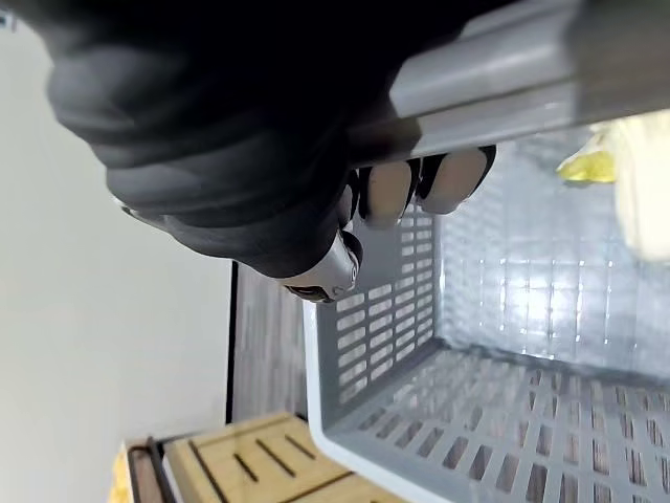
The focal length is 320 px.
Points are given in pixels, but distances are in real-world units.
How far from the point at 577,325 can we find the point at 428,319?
0.407 ft

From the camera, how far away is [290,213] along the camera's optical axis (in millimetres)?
64

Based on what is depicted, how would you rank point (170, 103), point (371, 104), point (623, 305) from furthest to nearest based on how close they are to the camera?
point (623, 305) → point (371, 104) → point (170, 103)

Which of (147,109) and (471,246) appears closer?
(147,109)

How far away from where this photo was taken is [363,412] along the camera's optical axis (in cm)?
25.6

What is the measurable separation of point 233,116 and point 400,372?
0.29 meters

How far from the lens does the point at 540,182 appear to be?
0.882ft

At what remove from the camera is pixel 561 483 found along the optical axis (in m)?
0.18

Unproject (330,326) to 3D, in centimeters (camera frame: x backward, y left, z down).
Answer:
(-24.0, -0.3, 4.8)

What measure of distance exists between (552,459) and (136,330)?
1997mm

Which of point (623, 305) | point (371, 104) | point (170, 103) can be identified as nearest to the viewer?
point (170, 103)

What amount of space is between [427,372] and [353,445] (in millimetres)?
111

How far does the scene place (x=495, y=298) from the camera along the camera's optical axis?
0.30 metres

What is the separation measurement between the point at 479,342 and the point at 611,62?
305mm

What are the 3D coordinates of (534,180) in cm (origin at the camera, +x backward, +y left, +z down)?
(-27.1, -17.9, -7.1)

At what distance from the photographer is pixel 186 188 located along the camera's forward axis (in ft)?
0.18

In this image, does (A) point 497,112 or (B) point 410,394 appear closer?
(A) point 497,112

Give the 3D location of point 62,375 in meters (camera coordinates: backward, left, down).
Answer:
(-1.572, 1.327, 0.566)

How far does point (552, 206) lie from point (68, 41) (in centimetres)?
32.0

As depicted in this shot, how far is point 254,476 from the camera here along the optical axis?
82.8cm

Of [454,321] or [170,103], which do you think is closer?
[170,103]

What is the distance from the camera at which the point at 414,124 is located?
6.5 cm

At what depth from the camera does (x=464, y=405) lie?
0.25 m
